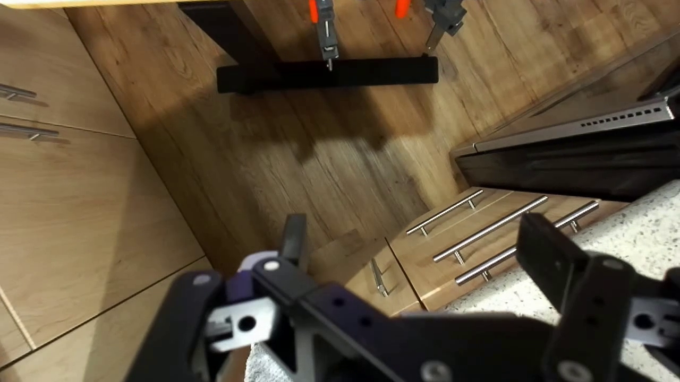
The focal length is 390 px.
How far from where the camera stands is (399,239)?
1.053 m

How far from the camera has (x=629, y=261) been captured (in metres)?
0.409

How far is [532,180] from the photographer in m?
0.794

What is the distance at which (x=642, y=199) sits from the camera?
1.376 feet

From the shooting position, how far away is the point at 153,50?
126.5cm

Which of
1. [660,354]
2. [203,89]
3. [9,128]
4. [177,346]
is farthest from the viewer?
[203,89]

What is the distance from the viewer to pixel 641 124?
17.07 inches

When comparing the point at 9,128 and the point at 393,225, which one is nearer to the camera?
the point at 9,128

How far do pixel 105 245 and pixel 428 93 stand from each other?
0.994 m

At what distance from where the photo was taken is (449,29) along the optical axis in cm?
54.3

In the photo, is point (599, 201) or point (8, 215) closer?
point (599, 201)

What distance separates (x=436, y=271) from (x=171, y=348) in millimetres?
604

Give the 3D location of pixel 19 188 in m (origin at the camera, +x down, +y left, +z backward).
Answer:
(-0.005, 0.546, -0.659)

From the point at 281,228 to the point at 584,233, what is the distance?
3.216 feet

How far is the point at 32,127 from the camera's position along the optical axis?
2.517 ft

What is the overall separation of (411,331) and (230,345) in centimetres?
6.0

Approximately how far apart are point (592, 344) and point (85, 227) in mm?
879

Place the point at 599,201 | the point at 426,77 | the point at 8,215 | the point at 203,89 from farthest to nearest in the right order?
the point at 203,89, the point at 426,77, the point at 8,215, the point at 599,201

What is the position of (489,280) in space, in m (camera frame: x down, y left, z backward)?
(0.108, -0.178, -0.473)

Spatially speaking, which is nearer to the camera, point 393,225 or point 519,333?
point 519,333

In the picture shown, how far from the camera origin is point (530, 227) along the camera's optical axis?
151 millimetres

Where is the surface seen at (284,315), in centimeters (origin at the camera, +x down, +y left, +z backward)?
(3.2, 1.5, -10.1)

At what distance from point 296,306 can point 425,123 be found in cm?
123.4
